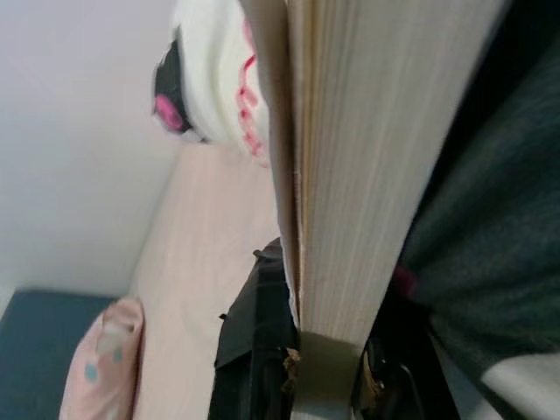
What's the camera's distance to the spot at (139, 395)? Depth: 70.2 centimeters.
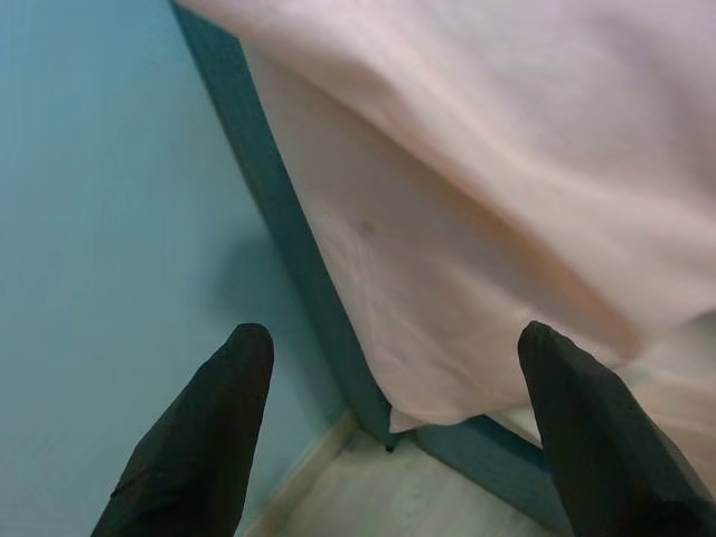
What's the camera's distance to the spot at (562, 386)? Depth: 8.5 centimeters.
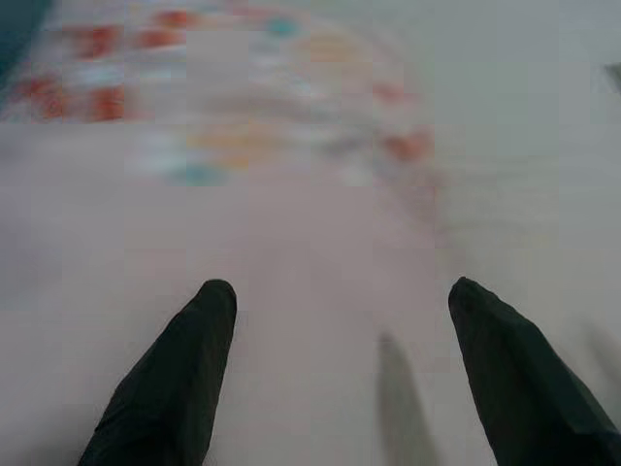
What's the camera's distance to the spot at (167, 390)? Depth: 6.6 centimeters.
